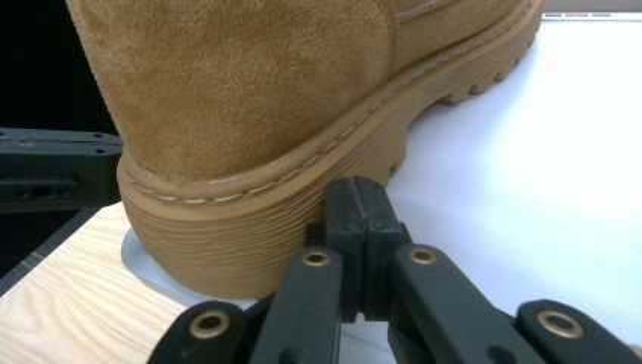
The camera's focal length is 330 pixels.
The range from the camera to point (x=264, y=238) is 11.3 cm.
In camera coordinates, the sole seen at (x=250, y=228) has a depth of 10.9 cm.
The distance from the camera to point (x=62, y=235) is 117.6 cm.
